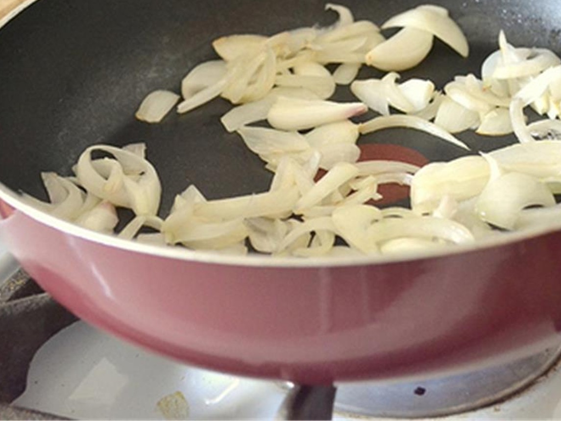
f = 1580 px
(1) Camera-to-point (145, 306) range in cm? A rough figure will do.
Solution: 43 centimeters
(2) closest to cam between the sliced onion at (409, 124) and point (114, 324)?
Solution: point (114, 324)
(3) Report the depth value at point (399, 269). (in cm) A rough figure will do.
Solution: 41 centimeters
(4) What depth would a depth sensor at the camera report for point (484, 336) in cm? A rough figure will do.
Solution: 43 centimeters
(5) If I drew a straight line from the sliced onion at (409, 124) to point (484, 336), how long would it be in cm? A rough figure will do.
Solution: 16 centimeters
